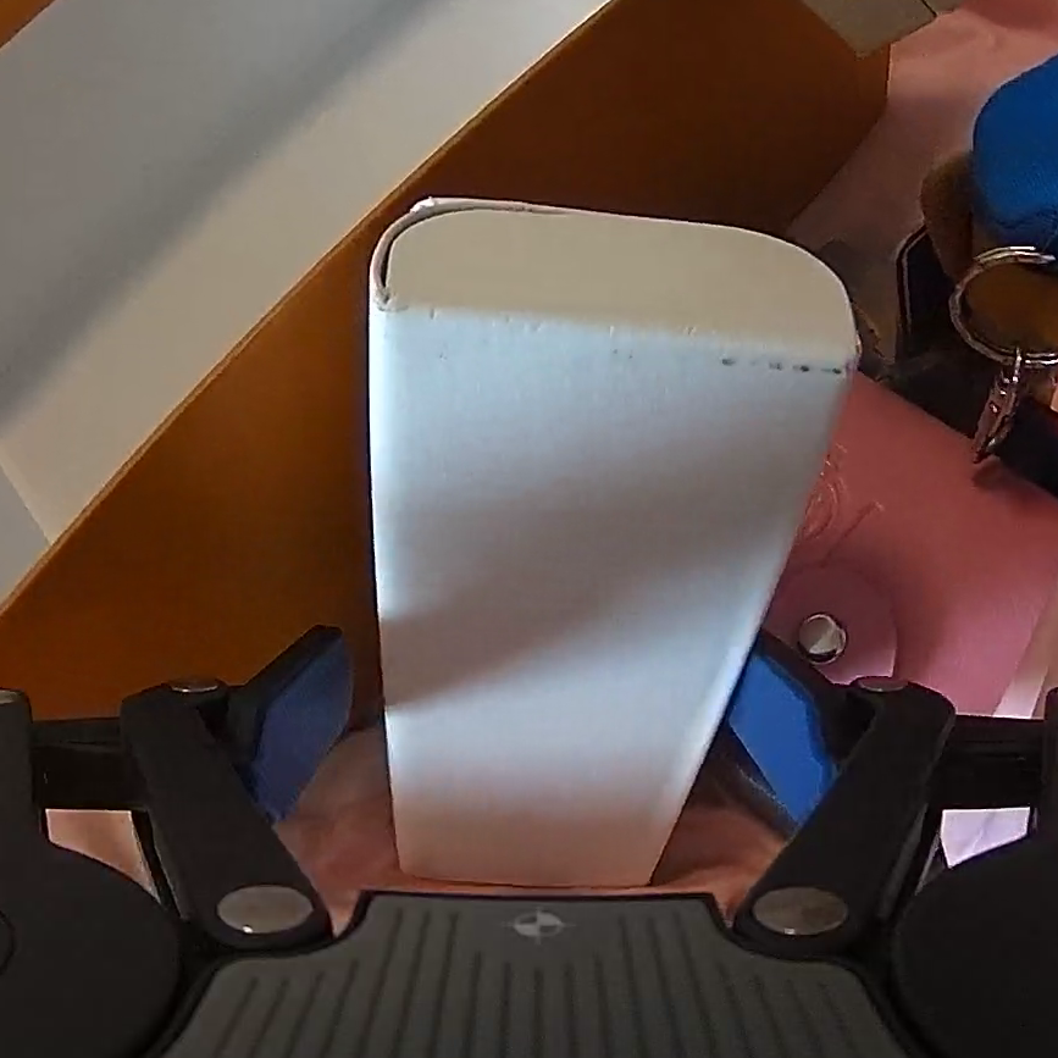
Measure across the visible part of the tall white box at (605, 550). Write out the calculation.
Real span ≈ 5.3 cm
Endpoints: (373, 533), (784, 564)
Span in the image = sqrt((784 - 373)^2 + (564 - 533)^2) = 412 px
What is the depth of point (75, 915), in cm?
5.4
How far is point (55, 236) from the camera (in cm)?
29.9
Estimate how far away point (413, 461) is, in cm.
10.6
